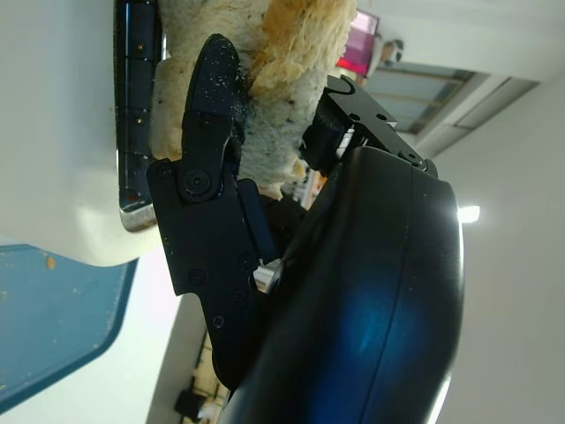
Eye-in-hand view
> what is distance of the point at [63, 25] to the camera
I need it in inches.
3.4
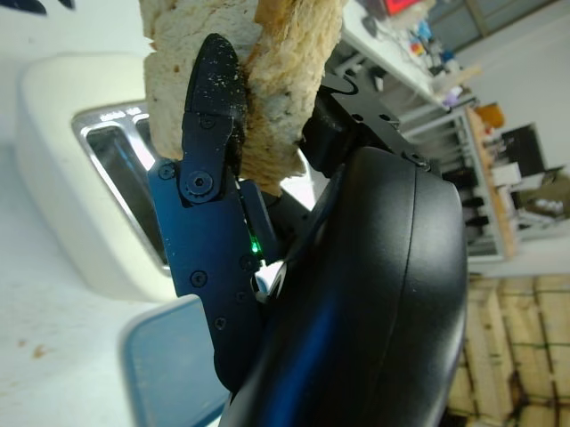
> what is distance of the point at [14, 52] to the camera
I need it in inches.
11.7
